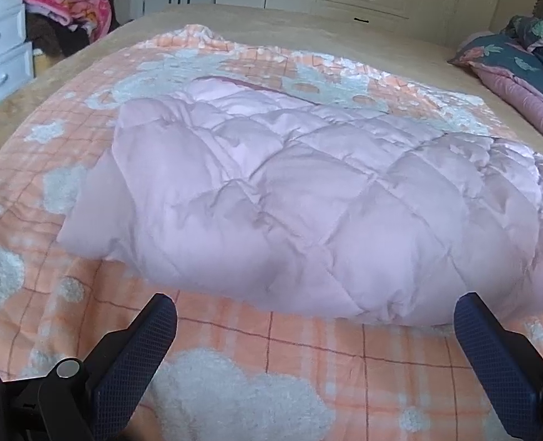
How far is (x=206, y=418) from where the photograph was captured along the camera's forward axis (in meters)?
0.199

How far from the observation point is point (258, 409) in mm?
209

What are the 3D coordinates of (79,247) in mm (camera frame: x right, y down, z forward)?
(-129, 19, 203)

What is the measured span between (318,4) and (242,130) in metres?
2.636

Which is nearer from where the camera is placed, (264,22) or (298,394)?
(298,394)

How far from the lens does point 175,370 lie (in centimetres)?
21.9

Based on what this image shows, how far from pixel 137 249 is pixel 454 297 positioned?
0.215m

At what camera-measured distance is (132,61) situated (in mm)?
659

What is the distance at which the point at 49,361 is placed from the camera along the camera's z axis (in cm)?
17.4

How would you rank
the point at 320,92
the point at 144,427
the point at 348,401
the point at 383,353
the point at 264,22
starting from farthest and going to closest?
the point at 264,22, the point at 320,92, the point at 383,353, the point at 348,401, the point at 144,427

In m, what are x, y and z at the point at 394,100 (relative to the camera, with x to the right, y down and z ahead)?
(0.268, -0.266, 0.688)

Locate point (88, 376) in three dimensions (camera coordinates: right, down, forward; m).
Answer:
(-0.046, 0.038, 0.068)

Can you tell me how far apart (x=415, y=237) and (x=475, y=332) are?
128 millimetres

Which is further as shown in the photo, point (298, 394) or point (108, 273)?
point (108, 273)

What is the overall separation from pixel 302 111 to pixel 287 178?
11.9cm

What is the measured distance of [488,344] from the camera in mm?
77

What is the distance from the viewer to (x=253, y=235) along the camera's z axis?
197 mm

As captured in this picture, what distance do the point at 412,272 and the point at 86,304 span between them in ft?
0.764

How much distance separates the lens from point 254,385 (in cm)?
22.0

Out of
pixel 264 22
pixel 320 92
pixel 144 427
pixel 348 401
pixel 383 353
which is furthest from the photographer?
pixel 264 22

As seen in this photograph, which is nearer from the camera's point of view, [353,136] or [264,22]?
[353,136]

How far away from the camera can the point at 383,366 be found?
0.238 meters

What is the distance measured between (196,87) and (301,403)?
0.345m
